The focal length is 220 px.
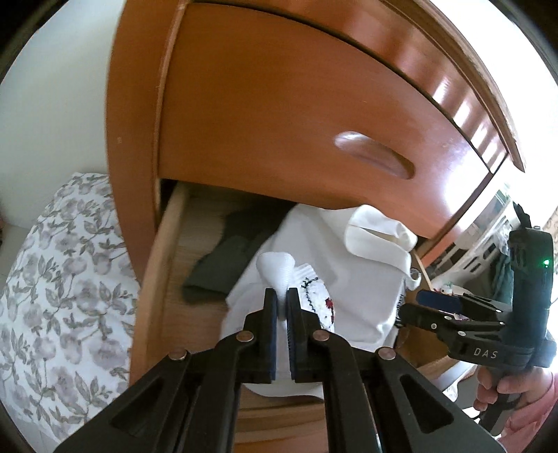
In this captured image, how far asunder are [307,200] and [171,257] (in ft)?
0.50

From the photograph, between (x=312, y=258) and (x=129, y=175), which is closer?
(x=129, y=175)

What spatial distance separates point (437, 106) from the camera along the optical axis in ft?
0.41

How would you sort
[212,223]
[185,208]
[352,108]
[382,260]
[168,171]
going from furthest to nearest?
1. [212,223]
2. [185,208]
3. [382,260]
4. [168,171]
5. [352,108]

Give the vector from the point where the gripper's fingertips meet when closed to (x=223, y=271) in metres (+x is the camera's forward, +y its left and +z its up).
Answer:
(0.076, 0.055, 0.003)

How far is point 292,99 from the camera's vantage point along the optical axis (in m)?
0.13

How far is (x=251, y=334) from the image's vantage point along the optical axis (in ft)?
0.26

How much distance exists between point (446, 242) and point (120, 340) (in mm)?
580

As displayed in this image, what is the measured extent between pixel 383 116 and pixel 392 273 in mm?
146

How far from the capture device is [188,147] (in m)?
0.15

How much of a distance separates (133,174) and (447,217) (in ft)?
1.27

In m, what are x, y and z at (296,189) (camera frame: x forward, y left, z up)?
(0.192, -0.017, 0.046)

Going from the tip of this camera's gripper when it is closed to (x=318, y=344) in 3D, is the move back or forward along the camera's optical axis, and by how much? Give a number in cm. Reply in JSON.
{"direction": "back", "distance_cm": 5.7}

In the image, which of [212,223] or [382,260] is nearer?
[382,260]

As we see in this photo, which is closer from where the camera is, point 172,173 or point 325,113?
point 325,113

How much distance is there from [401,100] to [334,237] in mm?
146

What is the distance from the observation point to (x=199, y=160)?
15.9 cm

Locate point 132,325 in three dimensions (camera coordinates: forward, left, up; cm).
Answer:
(29.1, 25.8, -15.3)

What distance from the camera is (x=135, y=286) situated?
1.110 ft

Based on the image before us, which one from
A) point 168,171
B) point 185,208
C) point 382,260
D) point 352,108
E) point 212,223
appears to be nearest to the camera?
point 352,108

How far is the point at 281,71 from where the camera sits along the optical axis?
0.367 feet

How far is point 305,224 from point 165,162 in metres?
0.15

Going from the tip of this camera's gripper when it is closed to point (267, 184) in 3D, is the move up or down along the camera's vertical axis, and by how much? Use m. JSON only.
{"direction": "up", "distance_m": 0.084}

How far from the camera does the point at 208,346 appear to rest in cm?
17.9

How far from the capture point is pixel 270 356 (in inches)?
2.72

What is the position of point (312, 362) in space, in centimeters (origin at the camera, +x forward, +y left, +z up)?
(6.8, -1.2, -4.5)

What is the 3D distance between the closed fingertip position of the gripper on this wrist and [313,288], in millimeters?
23
